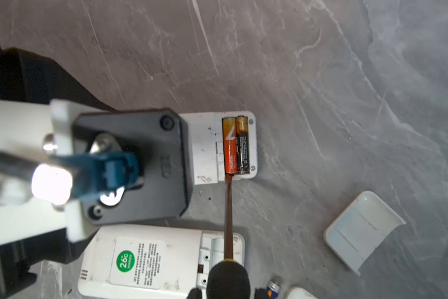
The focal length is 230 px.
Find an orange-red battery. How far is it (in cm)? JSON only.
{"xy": [229, 140], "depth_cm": 18.6}
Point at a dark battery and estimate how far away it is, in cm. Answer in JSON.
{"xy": [241, 121], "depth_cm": 18.8}
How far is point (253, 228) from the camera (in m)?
0.198
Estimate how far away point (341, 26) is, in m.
0.243
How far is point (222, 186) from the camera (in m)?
0.208
